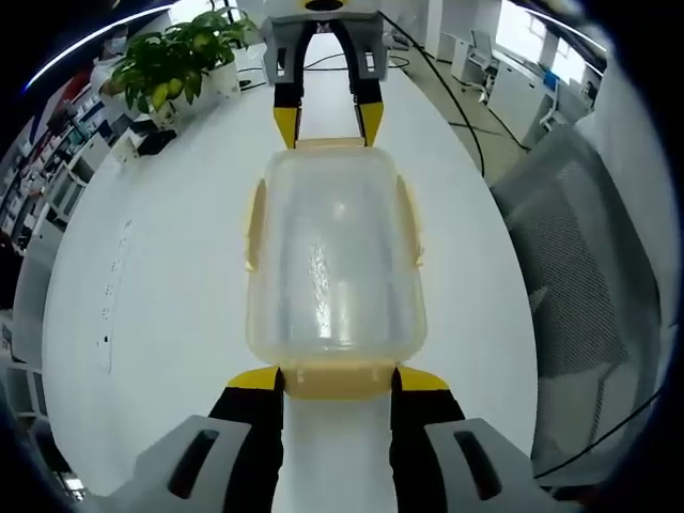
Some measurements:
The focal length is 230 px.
Euclidean point column 516, row 215–the white table at column 160, row 279 (centimeters) = 49.6
depth difference (point column 185, row 167 farther than the white table at column 160, row 279) (centimeters) = 8.6
depth order point column 224, row 306 vs point column 172, row 210 - farther = point column 172, row 210
farther object (point column 516, row 215 | point column 339, row 417) = point column 516, row 215
distance between point column 169, row 241 and point column 172, row 210 (centimeters) = 6.0
point column 174, row 239 depth from viewpoint (centimeters) = 25.0
point column 169, row 241 range from camera (centimeters) = 25.1
